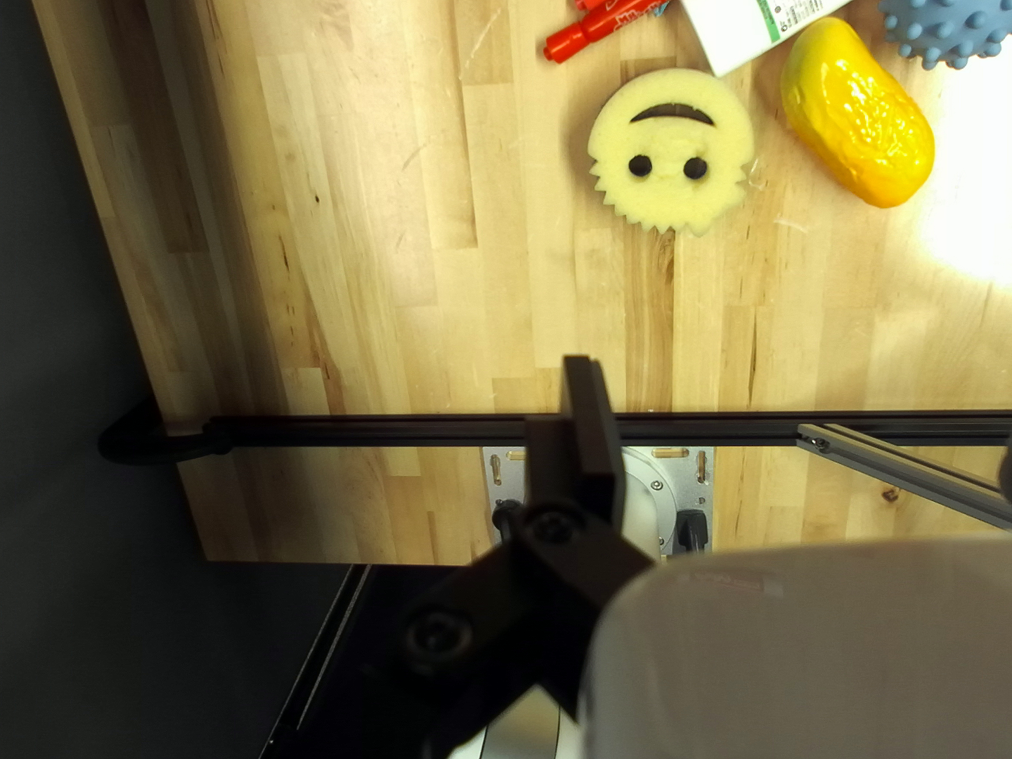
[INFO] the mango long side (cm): 11.4
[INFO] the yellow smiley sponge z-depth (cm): 46.7
